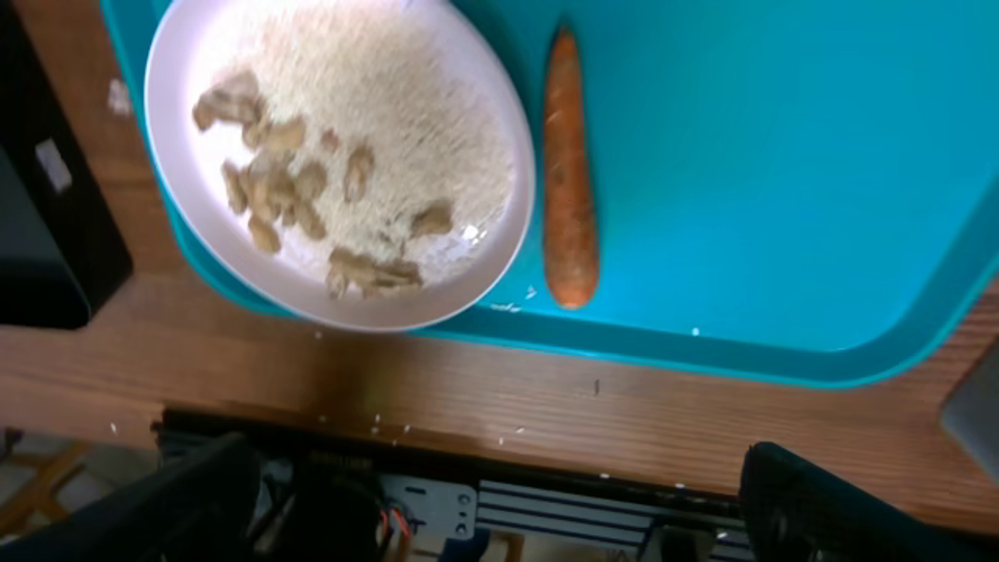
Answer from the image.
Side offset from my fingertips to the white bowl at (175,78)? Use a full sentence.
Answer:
The side-to-side move that centers the gripper on the white bowl at (175,78) is 14.9 centimeters to the left.
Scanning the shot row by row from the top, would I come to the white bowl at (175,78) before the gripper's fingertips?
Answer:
Yes.
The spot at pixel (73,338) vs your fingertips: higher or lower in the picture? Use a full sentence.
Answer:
The spot at pixel (73,338) is higher in the picture.
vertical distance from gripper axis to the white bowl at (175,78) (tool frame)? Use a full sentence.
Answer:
To bring the jaws onto the white bowl at (175,78) vertically in the wrist view, the gripper should travel 5.5 centimeters up.
